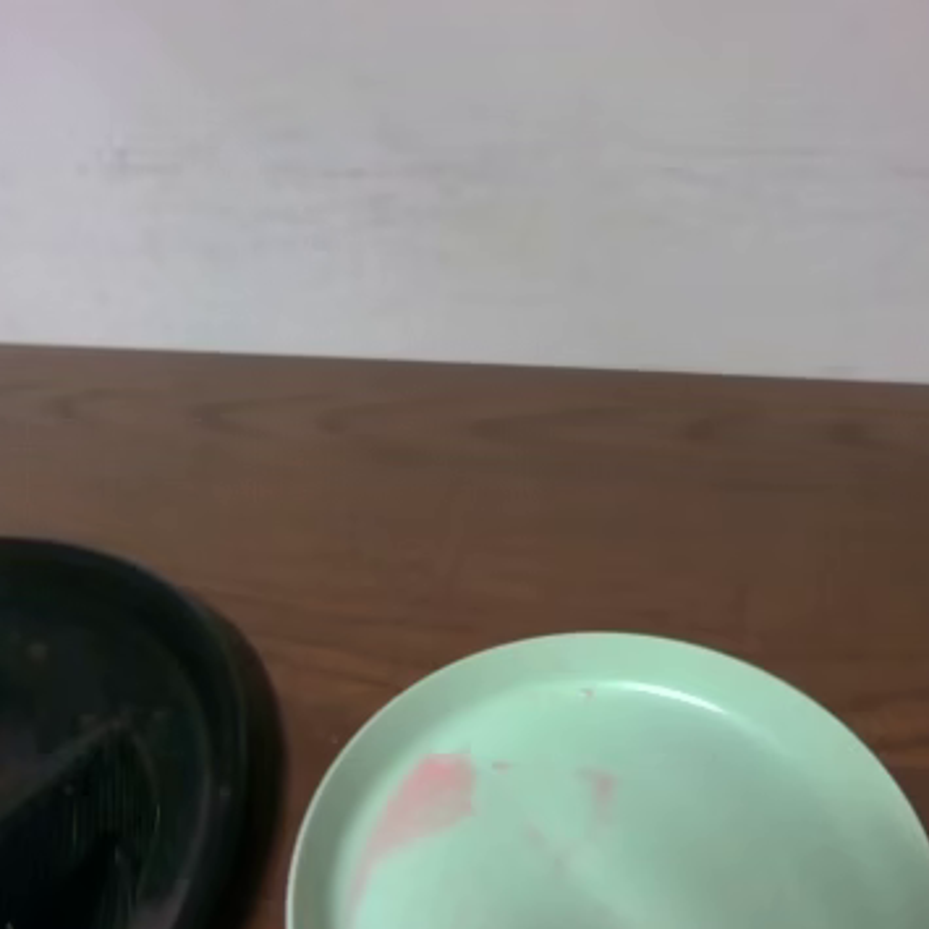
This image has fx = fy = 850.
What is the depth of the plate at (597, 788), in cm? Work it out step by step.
Real size ≈ 18.3 cm
Edge pixels: (320, 787), (896, 787)
Apparent size = 896 - 320 = 576 px
Distance from the camera = focal length · real size / apparent size = 850 · 18.3 / 576 = 27.0 cm
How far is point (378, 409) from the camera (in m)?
0.572
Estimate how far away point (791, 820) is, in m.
0.272
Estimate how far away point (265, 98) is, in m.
0.563
